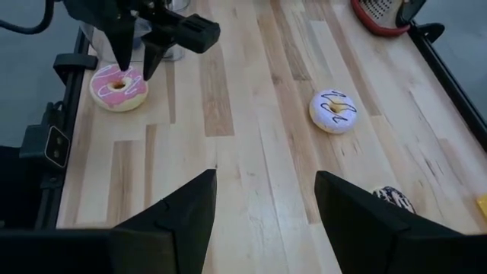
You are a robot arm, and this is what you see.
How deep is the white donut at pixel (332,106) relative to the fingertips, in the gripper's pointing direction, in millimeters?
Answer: 329 mm
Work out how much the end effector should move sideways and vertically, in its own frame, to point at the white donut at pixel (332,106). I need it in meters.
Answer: 0.144 m right, 0.043 m down
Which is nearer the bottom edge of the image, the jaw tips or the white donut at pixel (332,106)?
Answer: the jaw tips
